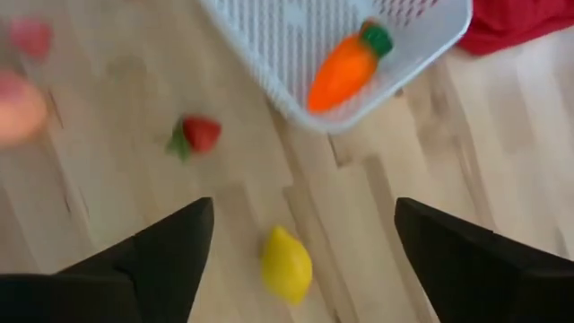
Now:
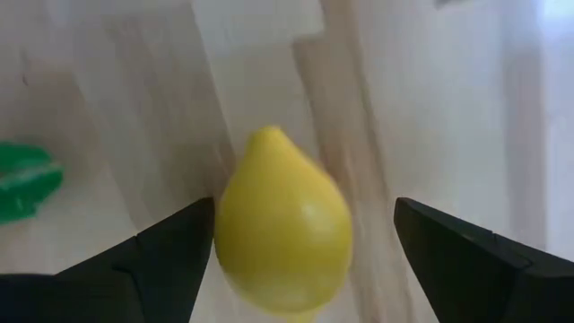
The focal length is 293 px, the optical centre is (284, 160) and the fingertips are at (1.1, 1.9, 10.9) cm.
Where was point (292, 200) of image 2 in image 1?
[288, 255]
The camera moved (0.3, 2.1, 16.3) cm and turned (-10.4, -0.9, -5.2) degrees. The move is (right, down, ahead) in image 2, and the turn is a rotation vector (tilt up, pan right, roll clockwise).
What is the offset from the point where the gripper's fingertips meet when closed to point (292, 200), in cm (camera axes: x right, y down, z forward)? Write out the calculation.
In image 1: (288, 255)
Lens distortion: small
Corrected for the turn = (288, 255) rotated by (10.4, 0.9, 5.2) degrees = (286, 199)
Shift in x = 286 − 292 = -6 px, too small to triangulate
Depth by eye ≈ 8.8 cm
Right of the camera = (x − centre x) × depth / focal length = (292 − 284) × 8.8 / 293 = 0.2 cm
Down from the camera = (y − centre y) × depth / focal length = (200 − 160) × 8.8 / 293 = 1.2 cm
Offset = (right, down, depth) − fingertips = (0.2, 1.2, 8.8) − (1.1, 1.9, 10.9) = (-0.9, -0.7, -2.1) cm
Would closing now pinch that exact spot? maybe
